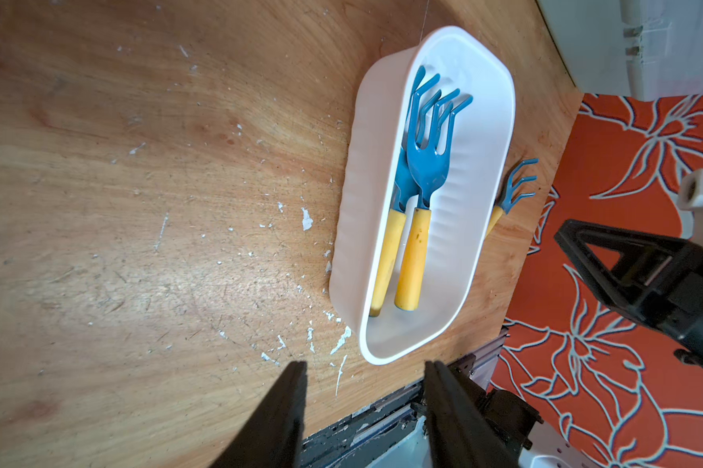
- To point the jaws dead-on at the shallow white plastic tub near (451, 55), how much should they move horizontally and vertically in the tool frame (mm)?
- right 67 mm, up 102 mm
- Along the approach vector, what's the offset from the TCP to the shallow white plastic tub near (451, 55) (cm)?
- 17.0 cm
